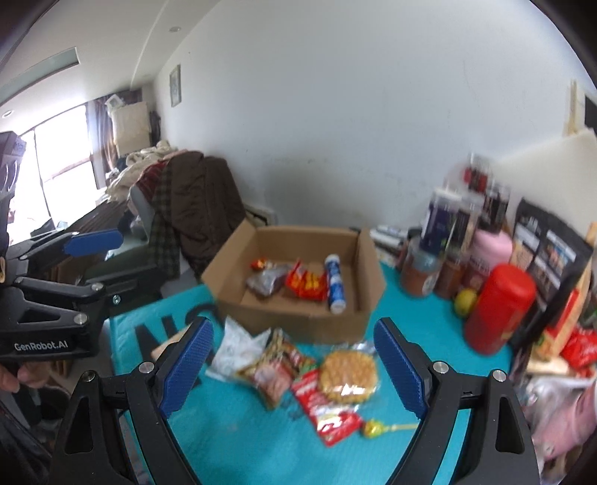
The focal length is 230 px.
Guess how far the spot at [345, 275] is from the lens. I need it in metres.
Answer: 0.504 m
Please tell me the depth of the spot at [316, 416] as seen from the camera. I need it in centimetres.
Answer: 24.4 cm
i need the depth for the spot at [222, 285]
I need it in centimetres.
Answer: 35.4 cm
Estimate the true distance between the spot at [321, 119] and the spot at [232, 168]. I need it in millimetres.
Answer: 700 mm
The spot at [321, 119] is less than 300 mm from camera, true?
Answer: no
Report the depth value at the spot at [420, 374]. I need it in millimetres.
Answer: 65 mm
